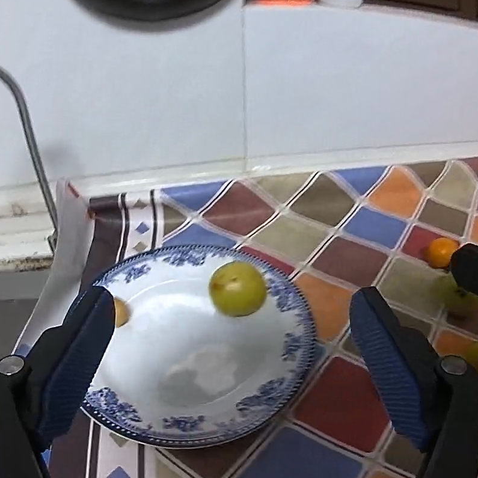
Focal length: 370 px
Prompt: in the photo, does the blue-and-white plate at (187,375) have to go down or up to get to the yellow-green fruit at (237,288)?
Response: up

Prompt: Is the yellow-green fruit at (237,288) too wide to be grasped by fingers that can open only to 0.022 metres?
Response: Yes

